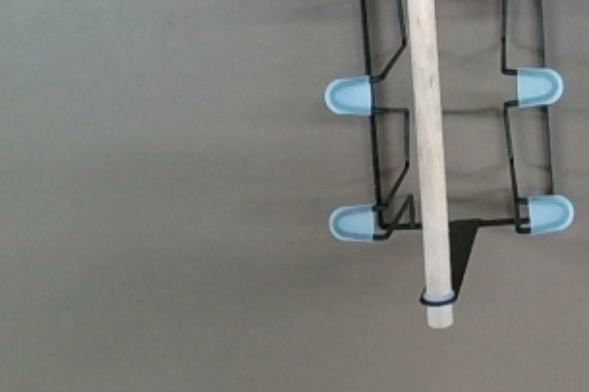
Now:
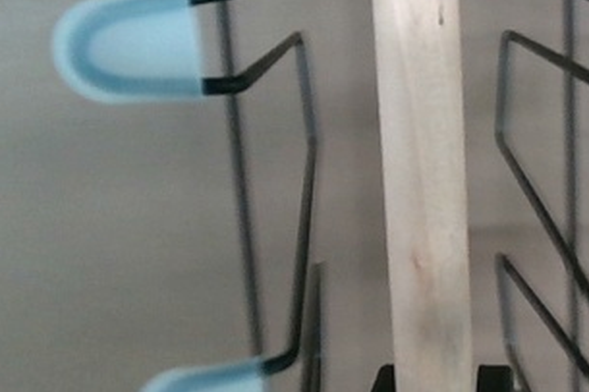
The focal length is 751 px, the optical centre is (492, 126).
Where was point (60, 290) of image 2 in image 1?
[248, 101]
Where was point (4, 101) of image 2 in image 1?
out of view
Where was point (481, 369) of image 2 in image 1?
on the gripper
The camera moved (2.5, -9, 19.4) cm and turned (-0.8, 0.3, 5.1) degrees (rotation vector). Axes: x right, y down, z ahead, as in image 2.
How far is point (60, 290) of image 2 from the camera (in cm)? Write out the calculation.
Match in image 1: (248, 101)
Lens distortion: small
Without the rotation = (248, 101) rotated by (0.8, -0.3, -5.1) degrees = (242, 112)
Disparity in x = 242 − 60 = 182 px
Pixels from centre = 242 − 492 = -250 px
Depth = (focal length × move right − pixels from centre × move ahead) ÷ disparity = (751 × 2.5 − (-250) × 19.4) ÷ 182 = (1877.5 − (-4850)) ÷ 182 = 6727.5 ÷ 182 = 37.0 cm
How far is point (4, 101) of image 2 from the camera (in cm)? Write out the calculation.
Match in image 1: out of view, so can't triangulate
Depth by eye ≈ 35.2 cm
